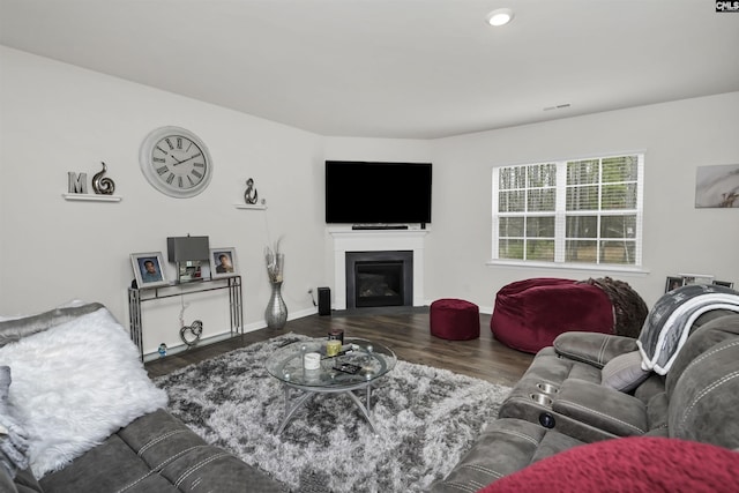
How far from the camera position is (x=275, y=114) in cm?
438

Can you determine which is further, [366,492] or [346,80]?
[346,80]

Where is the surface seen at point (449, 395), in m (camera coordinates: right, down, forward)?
(0.58, 1.08, 2.66)

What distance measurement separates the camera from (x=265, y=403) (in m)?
2.57

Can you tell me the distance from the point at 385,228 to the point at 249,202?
2.04 m

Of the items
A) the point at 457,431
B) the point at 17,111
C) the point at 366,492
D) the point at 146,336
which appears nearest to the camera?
the point at 366,492

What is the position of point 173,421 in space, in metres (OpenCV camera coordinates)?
(-0.81, 0.73, 1.52)

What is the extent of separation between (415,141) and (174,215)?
3.51 m

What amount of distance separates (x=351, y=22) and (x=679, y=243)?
4.13m

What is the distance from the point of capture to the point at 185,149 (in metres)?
3.79

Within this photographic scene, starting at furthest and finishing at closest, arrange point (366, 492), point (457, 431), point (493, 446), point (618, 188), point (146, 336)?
point (618, 188) > point (146, 336) > point (457, 431) > point (366, 492) > point (493, 446)

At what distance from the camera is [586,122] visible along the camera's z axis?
14.6 ft

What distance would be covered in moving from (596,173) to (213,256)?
182 inches

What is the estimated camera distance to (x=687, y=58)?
9.66 feet

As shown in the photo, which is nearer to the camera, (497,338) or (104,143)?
(104,143)

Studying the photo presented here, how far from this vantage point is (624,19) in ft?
7.78

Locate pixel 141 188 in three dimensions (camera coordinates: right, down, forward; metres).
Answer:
(-2.16, -0.55, 3.49)

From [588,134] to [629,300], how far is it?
85.0 inches

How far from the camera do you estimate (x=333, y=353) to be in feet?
8.21

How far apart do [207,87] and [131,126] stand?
78 cm

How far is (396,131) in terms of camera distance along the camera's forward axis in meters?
5.12

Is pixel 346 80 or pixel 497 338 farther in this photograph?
pixel 497 338

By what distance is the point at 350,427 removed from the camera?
2264mm
